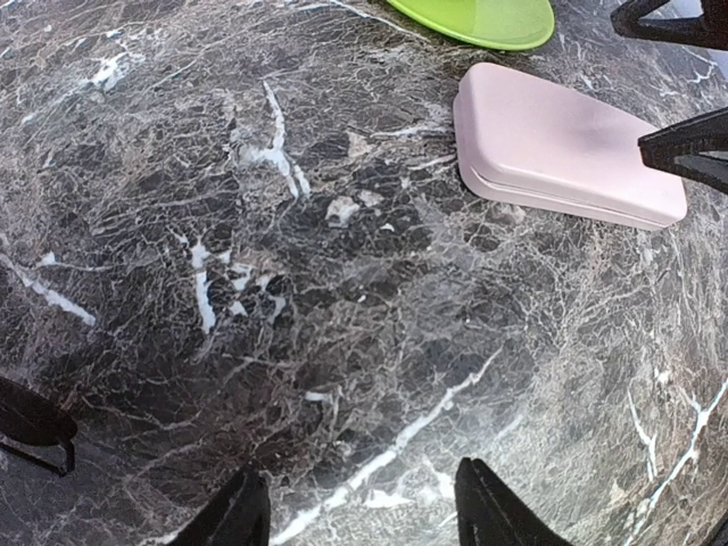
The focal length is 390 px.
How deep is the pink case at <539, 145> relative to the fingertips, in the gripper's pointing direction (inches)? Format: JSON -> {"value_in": 4.7}
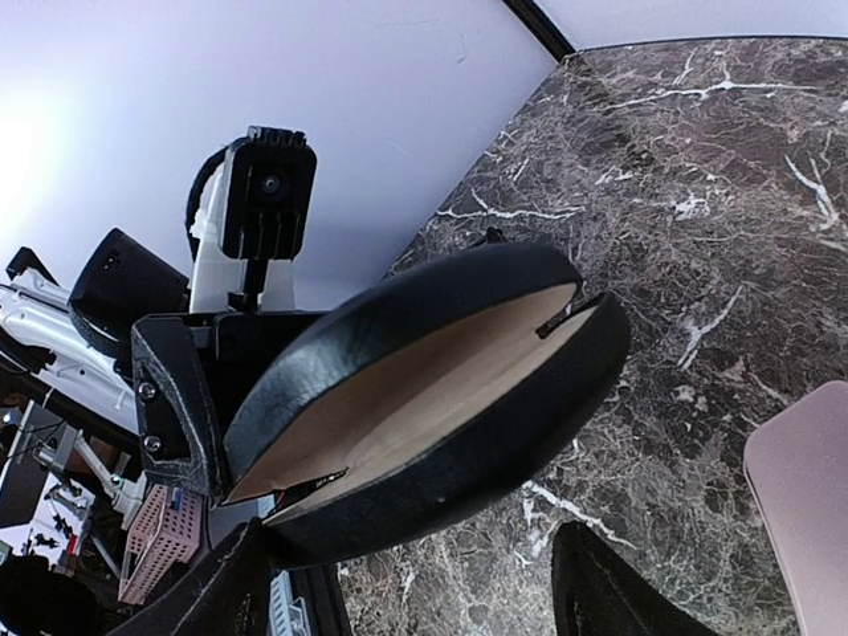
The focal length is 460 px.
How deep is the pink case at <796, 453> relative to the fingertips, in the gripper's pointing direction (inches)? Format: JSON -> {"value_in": 1.9}
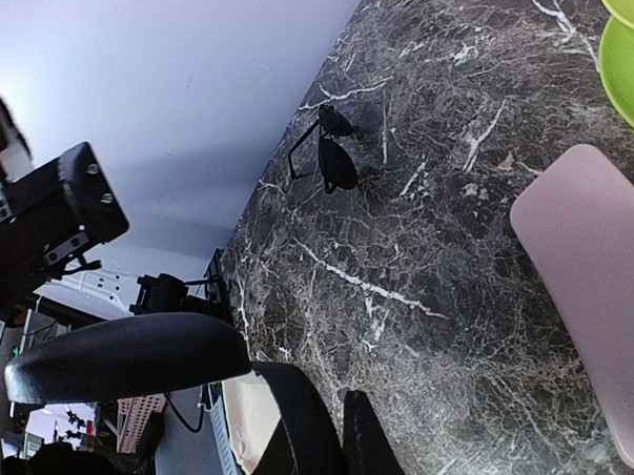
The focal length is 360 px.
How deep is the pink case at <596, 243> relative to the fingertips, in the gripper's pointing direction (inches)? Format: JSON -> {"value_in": 2.4}
